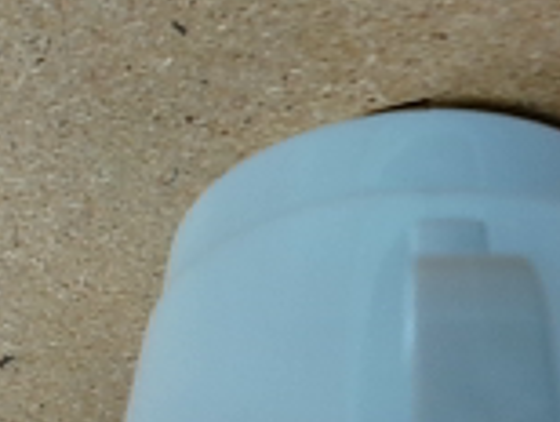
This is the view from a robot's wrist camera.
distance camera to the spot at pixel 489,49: 278 millimeters
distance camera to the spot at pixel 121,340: 368 millimeters
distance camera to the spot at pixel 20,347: 371 millimeters
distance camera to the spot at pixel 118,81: 288 millimeters
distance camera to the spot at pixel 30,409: 398 millimeters
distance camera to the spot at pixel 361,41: 277 millimeters
